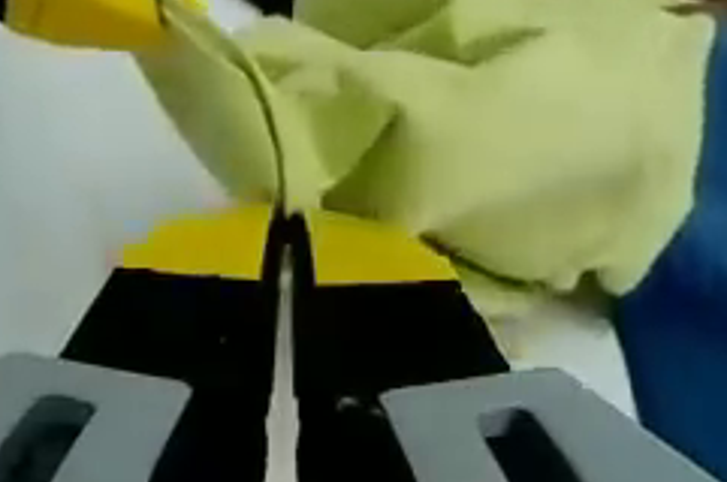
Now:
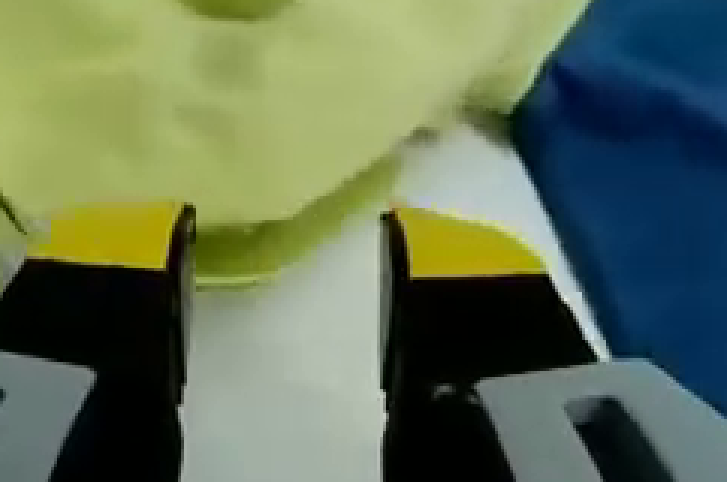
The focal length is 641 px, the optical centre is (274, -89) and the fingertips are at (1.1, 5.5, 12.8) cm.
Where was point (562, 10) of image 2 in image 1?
[662, 206]
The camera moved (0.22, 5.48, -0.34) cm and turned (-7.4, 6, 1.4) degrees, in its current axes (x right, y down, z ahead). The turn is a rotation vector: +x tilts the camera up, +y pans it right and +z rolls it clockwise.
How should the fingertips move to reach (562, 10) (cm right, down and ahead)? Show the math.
Match in image 1: (662, 206)
Lens distortion: too large to triangulate
Depth by eye ≈ 21.9 cm
Right of the camera ≈ 10.7 cm
Down from the camera ≈ 3.7 cm
From the fingertips = (right, down, depth) − fingertips = (10.7, 3.7, 21.9) − (1.1, 5.5, 12.8) = (9.6, -1.8, 9.1) cm
Between the fingers? no
